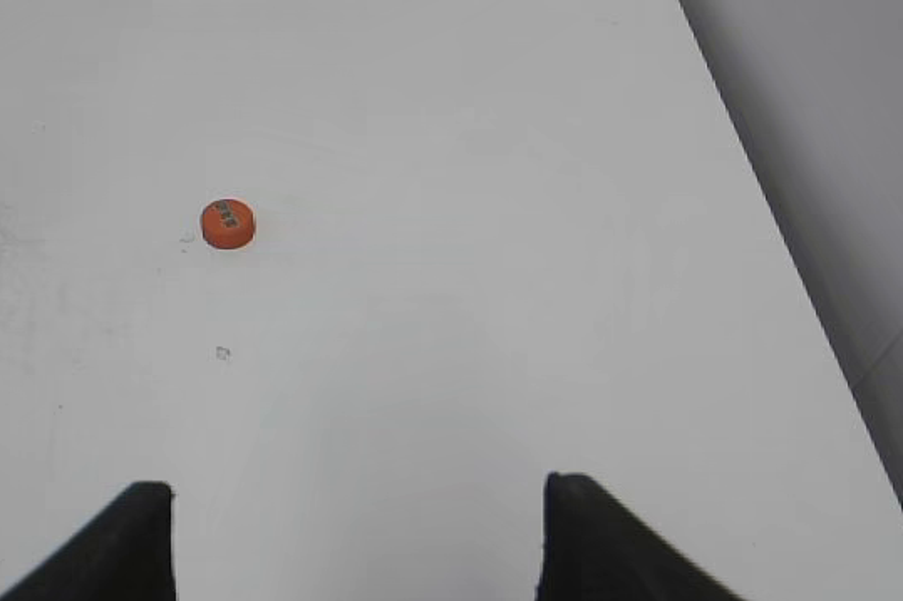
How far forward is the orange cap @ (x=227, y=221), measured from the fingertips along where the gripper points? -> ~0.343 metres
What's the sideways correction so the jaws line up with the orange cap @ (x=227, y=221)? -> Left 0.067 metres
